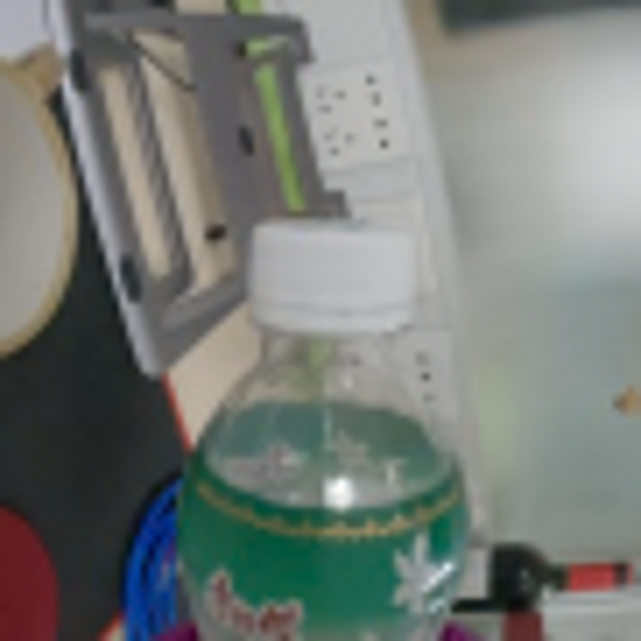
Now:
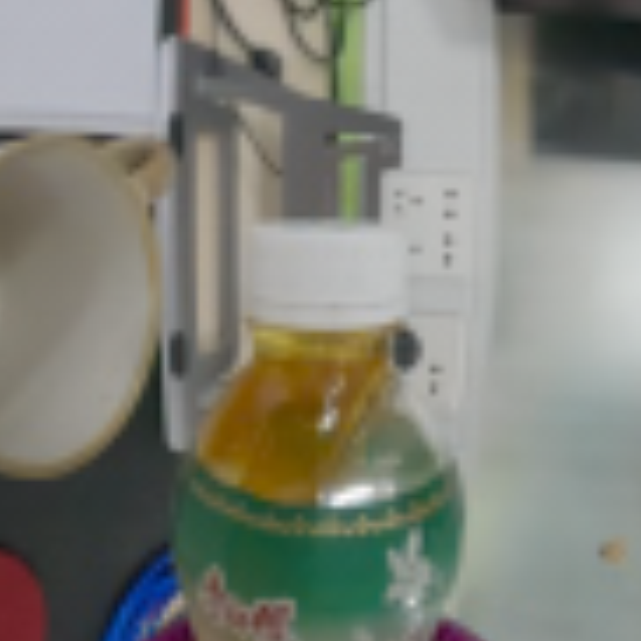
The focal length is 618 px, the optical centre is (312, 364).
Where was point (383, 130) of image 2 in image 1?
[287, 31]
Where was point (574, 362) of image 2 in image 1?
[537, 218]
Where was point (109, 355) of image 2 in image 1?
[36, 247]
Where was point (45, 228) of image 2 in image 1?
out of view
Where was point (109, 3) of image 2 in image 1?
out of view
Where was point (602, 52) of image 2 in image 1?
out of view
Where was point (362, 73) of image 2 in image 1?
out of view
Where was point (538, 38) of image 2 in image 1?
out of view
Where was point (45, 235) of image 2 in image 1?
out of view
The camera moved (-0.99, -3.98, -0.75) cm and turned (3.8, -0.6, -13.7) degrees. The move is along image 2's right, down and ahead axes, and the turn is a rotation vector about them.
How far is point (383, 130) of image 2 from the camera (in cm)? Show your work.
Match in image 1: (287, 31)
Lens distortion: too large to triangulate
Estimated depth ~ 41.8 cm
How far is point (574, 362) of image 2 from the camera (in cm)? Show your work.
Match in image 1: (537, 218)
Lens distortion: too large to triangulate
Estimated depth ~ 49.6 cm
